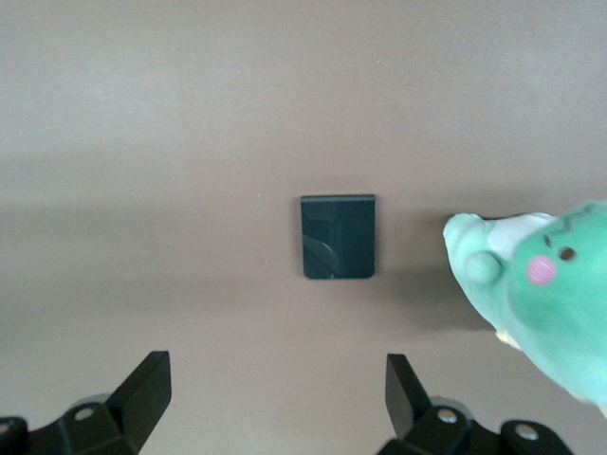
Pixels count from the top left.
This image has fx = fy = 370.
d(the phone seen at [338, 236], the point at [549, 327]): 19.1cm
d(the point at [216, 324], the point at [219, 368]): 5.5cm
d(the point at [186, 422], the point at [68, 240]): 25.2cm
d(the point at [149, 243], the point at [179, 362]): 14.4cm
